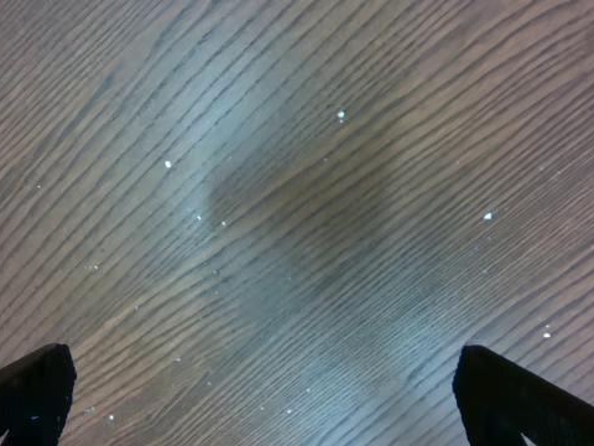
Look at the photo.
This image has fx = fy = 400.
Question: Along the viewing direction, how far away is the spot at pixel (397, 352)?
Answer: Somewhere near 11.5 inches.

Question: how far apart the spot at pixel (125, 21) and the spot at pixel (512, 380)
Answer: It's about 10.4 inches.

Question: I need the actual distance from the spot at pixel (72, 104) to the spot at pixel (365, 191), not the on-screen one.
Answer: Approximately 7.8 inches.

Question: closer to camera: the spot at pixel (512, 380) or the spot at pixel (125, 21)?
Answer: Going with the spot at pixel (512, 380).

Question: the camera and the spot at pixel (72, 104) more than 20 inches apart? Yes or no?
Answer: no

